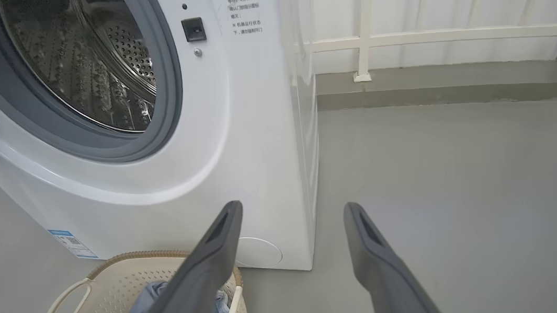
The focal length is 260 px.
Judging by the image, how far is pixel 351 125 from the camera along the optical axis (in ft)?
3.061

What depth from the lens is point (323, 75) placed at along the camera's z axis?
114.2cm

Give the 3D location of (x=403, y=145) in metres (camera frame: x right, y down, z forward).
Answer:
(0.390, -0.034, 0.798)

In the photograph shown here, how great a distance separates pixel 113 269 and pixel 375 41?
104.2 cm

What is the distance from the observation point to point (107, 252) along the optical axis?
1.844ft

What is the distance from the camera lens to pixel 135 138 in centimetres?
38.3

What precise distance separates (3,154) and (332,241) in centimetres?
61.3

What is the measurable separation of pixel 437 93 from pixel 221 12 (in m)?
0.952

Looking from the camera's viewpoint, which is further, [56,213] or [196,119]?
[56,213]

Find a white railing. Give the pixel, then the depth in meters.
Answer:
[447, 34], 0.920 meters

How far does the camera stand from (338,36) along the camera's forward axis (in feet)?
3.350

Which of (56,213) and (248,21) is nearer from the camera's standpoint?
(248,21)

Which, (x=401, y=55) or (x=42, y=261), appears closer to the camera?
(x=42, y=261)

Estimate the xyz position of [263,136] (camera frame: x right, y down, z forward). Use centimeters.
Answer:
(-1.8, -2.3, 31.5)

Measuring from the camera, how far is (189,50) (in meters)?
0.283

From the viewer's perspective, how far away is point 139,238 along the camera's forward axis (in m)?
0.500

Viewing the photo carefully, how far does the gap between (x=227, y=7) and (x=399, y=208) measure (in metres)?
0.557

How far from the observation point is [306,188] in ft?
1.332
